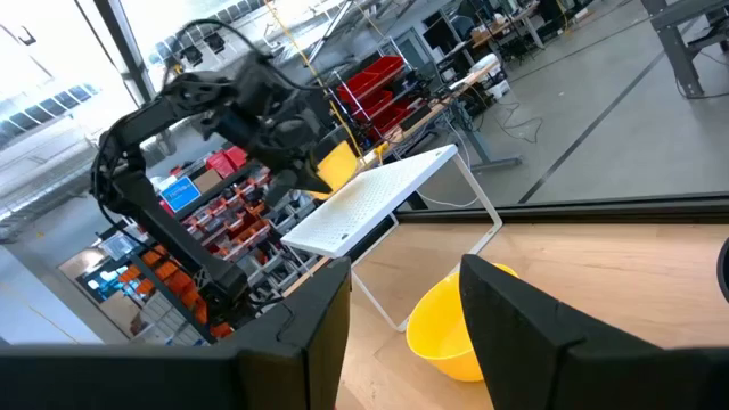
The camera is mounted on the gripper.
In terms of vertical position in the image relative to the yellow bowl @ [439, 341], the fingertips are further up.
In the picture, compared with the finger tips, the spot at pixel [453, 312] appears lower.
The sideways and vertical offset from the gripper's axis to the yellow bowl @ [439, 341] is 63 millimeters to the right and 204 millimeters down.
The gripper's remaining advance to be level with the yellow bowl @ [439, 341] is 209 millimeters.
